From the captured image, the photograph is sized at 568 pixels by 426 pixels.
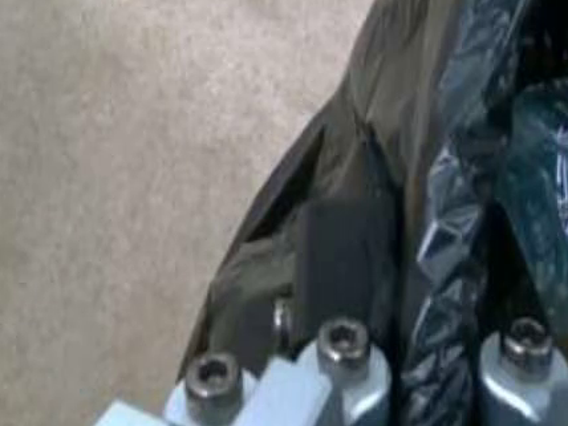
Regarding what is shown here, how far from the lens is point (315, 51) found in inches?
35.90

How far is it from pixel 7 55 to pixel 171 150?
0.20m

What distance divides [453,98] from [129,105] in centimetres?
68.8

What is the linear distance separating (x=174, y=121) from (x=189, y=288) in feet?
0.58

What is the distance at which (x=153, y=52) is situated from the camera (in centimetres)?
81.8

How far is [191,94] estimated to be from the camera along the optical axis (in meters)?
0.80

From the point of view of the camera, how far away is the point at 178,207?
0.71m

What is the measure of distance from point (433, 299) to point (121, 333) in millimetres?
548

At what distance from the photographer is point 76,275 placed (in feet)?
2.09

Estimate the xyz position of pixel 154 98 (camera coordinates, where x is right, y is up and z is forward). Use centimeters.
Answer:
(-15.2, 10.2, 78.0)

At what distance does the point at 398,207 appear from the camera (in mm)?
121

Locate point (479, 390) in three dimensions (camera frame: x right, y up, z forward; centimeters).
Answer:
(3.2, -2.1, 10.2)

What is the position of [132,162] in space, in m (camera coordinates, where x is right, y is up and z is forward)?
(-0.165, 0.042, 0.723)

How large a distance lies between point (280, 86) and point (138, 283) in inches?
11.87

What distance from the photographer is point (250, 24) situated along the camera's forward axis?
90.0 cm

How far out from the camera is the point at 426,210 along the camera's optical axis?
0.355 ft

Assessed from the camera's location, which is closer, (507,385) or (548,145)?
(507,385)

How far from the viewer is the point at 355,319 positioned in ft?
0.35

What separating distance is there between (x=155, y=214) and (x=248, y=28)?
29.0 cm
